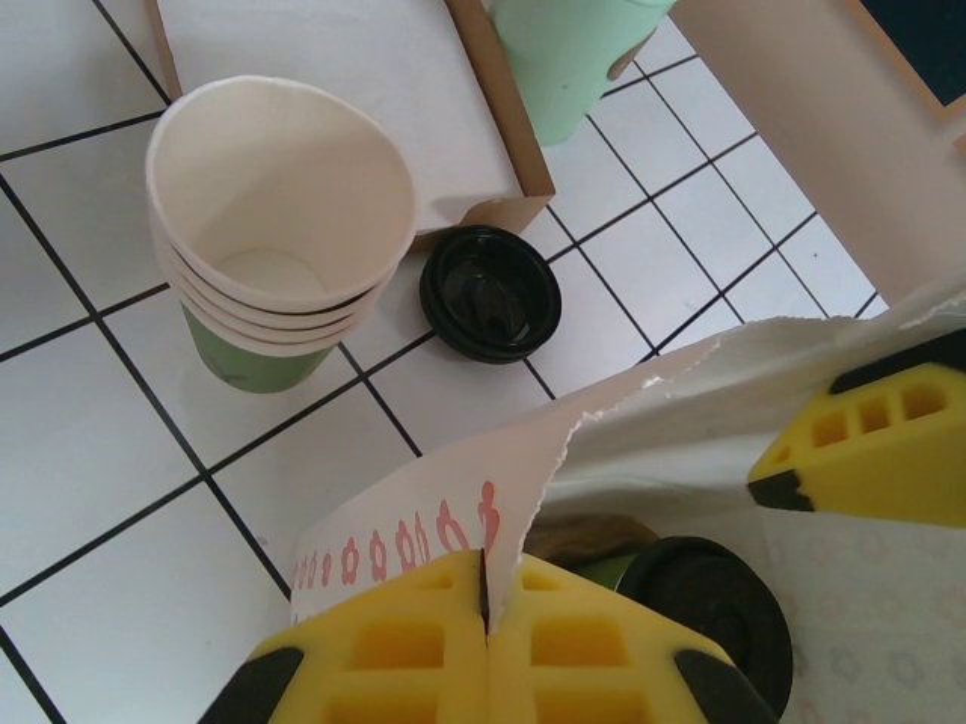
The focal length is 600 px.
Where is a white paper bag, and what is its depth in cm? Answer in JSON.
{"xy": [836, 558], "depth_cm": 24.7}
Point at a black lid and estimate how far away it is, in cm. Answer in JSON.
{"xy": [488, 287], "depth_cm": 38.6}
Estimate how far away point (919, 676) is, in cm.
22.1
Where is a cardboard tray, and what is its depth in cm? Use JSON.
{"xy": [510, 211], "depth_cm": 38.4}
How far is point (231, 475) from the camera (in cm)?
30.6
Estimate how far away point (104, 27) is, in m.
0.359
